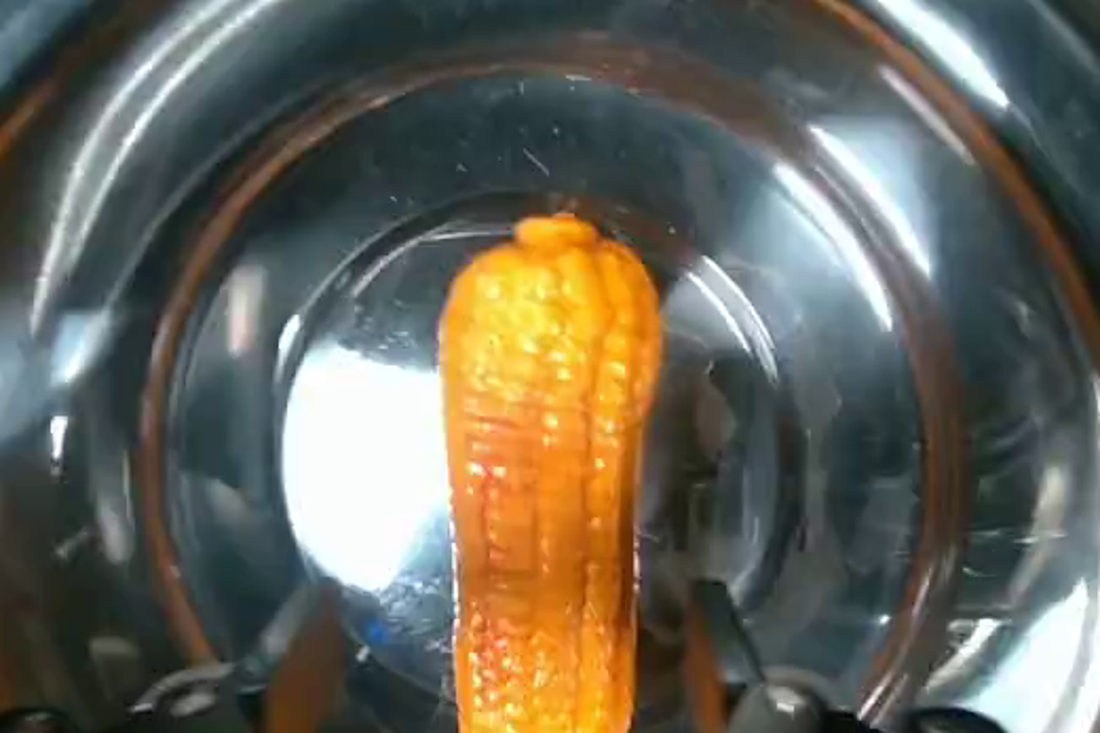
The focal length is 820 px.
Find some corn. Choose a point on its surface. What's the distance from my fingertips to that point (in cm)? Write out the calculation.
Where the fingertips would meet: at (515, 605), depth ≈ 15.6 cm
Corn: at (547, 505), depth ≈ 14.8 cm
Forward = object depth − fingertip depth = 14.8 − 15.6 = -0.8 cm
Right of the fingertips ≈ 0.6 cm
Down from the fingertips ≈ -2.1 cm
Distance = √(forward² + right² + down²) = √((-0.8)² + 0.6² + (-2.1)²) = 2.3 cm
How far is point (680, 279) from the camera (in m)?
0.189
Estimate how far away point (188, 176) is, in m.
0.177
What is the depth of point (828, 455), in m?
0.204
